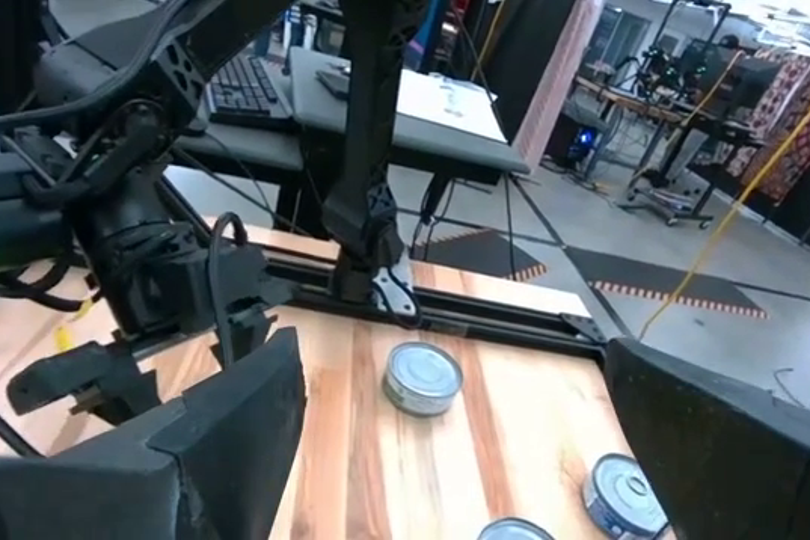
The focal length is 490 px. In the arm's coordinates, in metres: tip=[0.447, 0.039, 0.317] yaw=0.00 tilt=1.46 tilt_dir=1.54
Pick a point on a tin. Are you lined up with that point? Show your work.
Tin: pixel (426, 376)
Going straight down, the gripper lands: below the picture
Error right in the picture ≈ 0.077 m
Error up in the picture ≈ 0.338 m
Picture right, in the arm's axes = (cos(yaw), sin(yaw)) = (cos(0.00), sin(0.00)) = (1.000, 0.000)
Picture up, in the arm's axes = (-sin(yaw), cos(yaw)) = (0.000, 1.000)
Move = error right * picture right + error up * picture up = 0.077 * (1.000, 0.000) + 0.338 * (0.000, 1.000) = (0.077, 0.338) m
New position = tip + move = (0.447, 0.039) + (0.077, 0.338) = (0.524, 0.377) m
Distance to move = sqrt(0.077^2 + 0.338^2) = 0.347 m
Lined up (within 0.02 m)? 0.347 >= 0.02, so no
